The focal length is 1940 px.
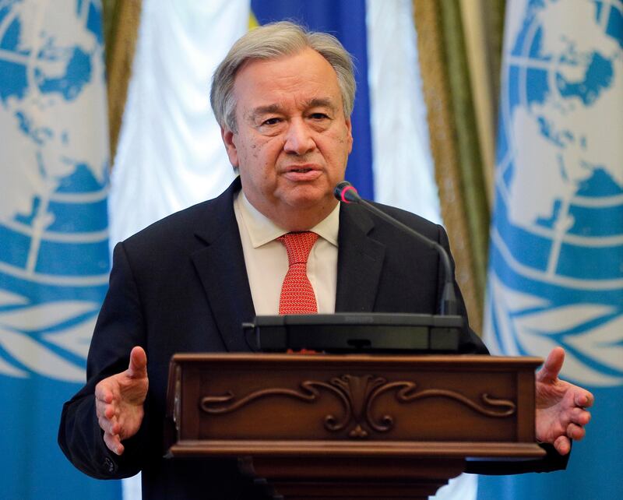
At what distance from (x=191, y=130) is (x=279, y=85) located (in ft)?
10.2

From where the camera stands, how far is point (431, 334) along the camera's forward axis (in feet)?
11.2

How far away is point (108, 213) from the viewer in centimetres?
769

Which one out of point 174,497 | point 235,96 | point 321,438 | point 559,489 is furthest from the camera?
point 559,489

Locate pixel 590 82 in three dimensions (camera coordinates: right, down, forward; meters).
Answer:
(1.09, -0.65, 7.58)

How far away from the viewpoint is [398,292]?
4.93 m

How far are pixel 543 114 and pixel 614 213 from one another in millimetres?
475

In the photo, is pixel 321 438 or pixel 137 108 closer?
pixel 321 438

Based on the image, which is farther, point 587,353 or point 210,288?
point 587,353

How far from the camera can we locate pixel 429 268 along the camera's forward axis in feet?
16.7

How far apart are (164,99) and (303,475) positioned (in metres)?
4.99

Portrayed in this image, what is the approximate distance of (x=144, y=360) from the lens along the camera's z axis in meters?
3.76

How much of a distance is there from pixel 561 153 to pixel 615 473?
1.25 meters

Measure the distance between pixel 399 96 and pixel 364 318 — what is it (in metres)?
4.98

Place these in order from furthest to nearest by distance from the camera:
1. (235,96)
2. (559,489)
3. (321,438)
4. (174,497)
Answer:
(559,489)
(235,96)
(174,497)
(321,438)

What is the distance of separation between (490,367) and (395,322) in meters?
0.18

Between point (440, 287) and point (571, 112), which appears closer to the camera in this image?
point (440, 287)

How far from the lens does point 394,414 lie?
11.0ft

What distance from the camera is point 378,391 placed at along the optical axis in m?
3.33

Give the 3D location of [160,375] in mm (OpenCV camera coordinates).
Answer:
(-366, 304, 4684)

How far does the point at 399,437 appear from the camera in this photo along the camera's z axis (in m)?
3.33

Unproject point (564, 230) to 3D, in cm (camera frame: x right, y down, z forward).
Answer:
(99, -7, 754)

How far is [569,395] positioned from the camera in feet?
13.1
